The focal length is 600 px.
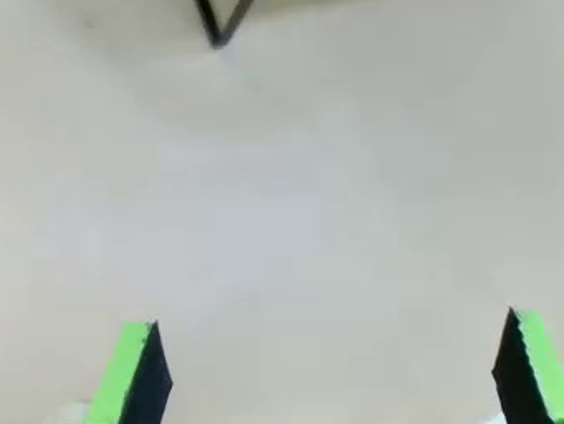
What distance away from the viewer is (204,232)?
0.437 meters

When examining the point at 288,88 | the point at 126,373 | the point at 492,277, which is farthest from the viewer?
the point at 492,277

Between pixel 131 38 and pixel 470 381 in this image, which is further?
pixel 470 381

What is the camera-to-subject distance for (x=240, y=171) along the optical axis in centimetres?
45.0

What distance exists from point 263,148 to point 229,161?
0.030m

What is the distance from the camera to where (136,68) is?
43.1 cm

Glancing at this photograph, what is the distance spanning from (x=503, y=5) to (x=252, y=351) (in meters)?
0.408

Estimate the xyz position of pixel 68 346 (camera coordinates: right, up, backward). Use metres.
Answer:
(-0.149, -0.096, -0.396)

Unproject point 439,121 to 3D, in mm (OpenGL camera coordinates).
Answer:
(138, 78, -510)

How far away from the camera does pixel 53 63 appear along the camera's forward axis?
412mm

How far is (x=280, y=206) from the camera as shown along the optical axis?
1.498 feet

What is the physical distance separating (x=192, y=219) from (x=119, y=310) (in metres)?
0.085

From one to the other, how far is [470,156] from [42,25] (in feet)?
1.234

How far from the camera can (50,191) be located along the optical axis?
0.404 meters

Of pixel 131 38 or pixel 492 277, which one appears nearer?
pixel 131 38

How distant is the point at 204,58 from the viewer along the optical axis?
0.449 metres

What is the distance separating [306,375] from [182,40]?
10.77 inches

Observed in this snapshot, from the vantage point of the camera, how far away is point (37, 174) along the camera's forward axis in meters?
0.402

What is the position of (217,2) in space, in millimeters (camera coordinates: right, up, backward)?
(-52, 166, -456)

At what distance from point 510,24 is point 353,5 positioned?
0.578ft

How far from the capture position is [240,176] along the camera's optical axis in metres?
0.450

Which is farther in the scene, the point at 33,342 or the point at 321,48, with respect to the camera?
the point at 321,48

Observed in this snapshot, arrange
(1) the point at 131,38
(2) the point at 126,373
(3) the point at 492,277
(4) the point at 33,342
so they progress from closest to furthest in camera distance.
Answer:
(2) the point at 126,373
(4) the point at 33,342
(1) the point at 131,38
(3) the point at 492,277
